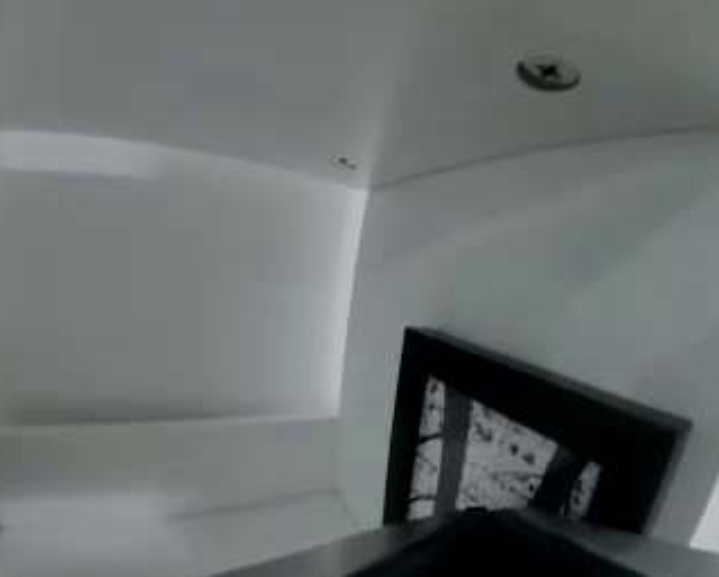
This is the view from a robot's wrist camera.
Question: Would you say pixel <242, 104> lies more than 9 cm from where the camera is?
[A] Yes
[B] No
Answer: [A] Yes

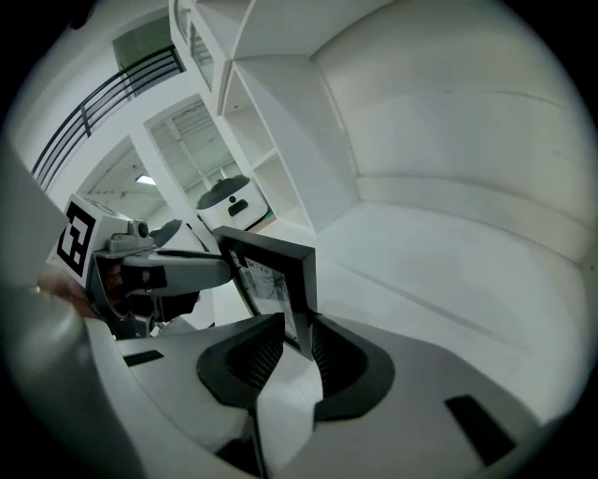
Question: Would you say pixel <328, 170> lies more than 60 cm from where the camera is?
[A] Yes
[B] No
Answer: [B] No

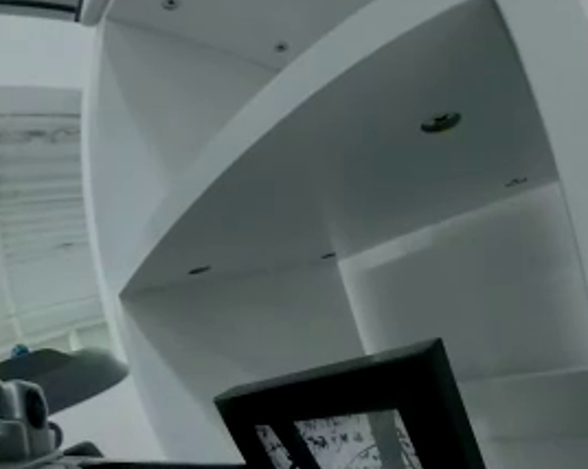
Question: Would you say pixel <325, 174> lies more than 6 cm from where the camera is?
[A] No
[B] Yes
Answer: [B] Yes

